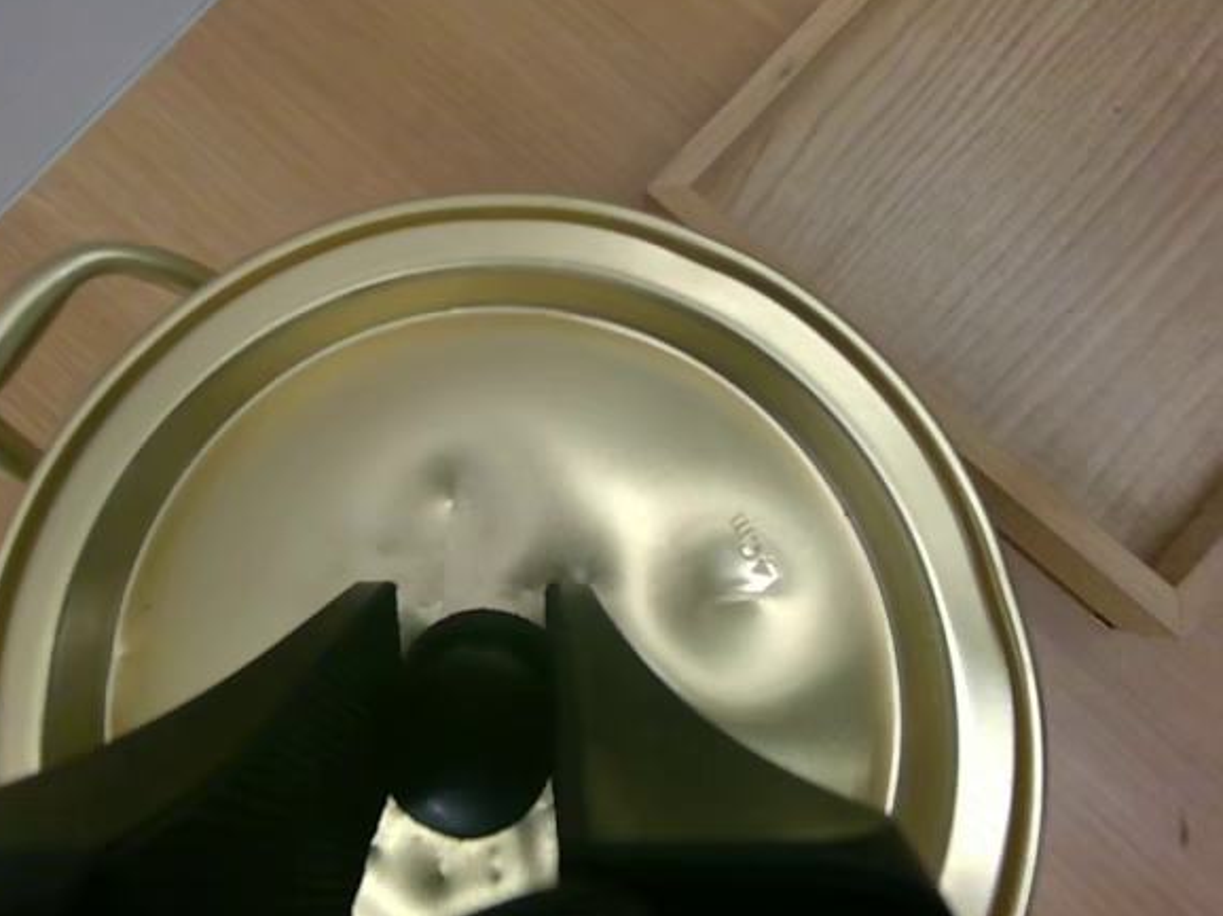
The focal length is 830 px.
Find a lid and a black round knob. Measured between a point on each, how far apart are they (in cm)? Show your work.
Lid: pixel (477, 402), depth ≈ 14.5 cm
Black round knob: pixel (468, 737), depth ≈ 11.5 cm
Difference in the image plane ≈ 4.7 cm
Depth difference = 14.5 − 11.5 = 3.0 cm
Straight-line distance = √(difference in the image plane² + depth difference²) = √(4.7² + 3.0²) = 5.6 cm
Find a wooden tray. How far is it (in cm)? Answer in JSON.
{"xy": [976, 155], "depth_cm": 21.6}
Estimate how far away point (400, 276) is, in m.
0.140
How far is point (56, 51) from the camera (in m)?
0.253
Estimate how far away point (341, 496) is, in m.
0.145
